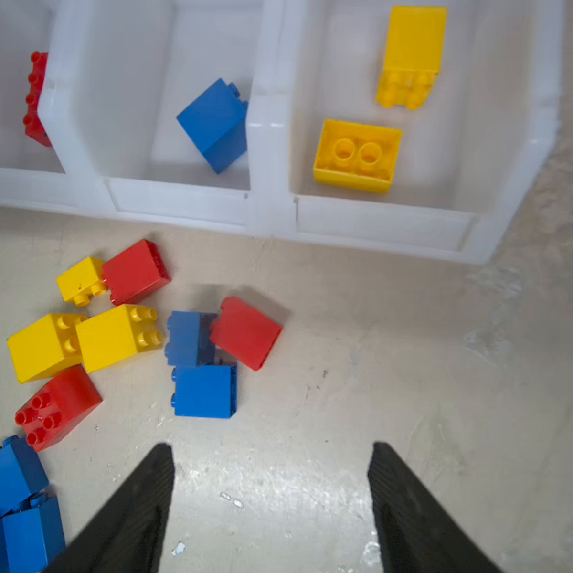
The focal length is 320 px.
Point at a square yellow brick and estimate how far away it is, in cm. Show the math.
Pixel: (43, 347)
Edges: (12, 357), (77, 337)
Apparent span = √((77 − 12)² + (357 − 337)²) = 68 px
True span ≈ 4.6 cm
Distance from the camera = focal length × true span ÷ apparent span = 320 × 4.6 ÷ 68 = 21.6 cm
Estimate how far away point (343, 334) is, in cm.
21.4
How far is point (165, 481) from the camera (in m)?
0.089
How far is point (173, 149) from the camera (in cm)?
24.6
